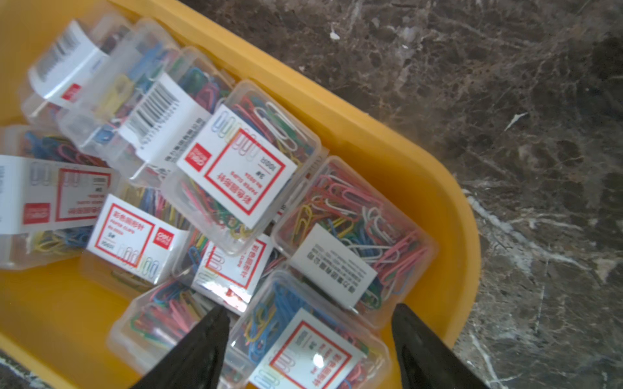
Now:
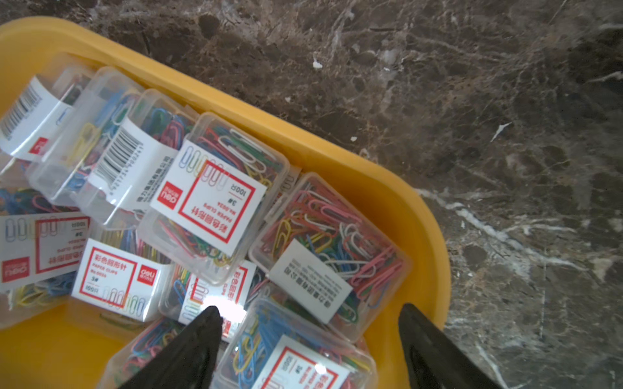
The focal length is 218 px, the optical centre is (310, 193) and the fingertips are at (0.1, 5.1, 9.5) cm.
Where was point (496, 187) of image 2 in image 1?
[505, 177]
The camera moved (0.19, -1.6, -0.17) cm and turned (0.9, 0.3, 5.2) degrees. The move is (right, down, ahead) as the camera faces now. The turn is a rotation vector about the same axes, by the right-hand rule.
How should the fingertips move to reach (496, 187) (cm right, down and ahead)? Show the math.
Match in image 1: (505, 177)
Lens distortion: small
Corrected for the turn = (505, 177) rotated by (-0.9, -0.3, -5.2) degrees = (501, 163)
Disparity in y = 163 - 187 = -24 px
Pixels from centre = 163 - 193 = -30 px
Depth = (focal length × move down - pixels from centre × move ahead) / disparity = (218 × (-1.6) - (-30) × (-0.17)) / (-24) = (-348.8 - 5.1) / (-24) = -353.9 / (-24) = 14.7 cm
Right of the camera = (x - centre x) × depth / focal length = (496 - 310) × 14.7 / 218 = 12.5 cm
Down from the camera = (y - centre y) × depth / focal length = (187 - 193) × 14.7 / 218 = -0.4 cm
From the fingertips = (right, down, depth) - fingertips = (12.5, -0.4, 14.7) - (0.1, 5.1, 9.5) = (12.4, -5.5, 5.2) cm
Would the fingertips close on that exact spot? no
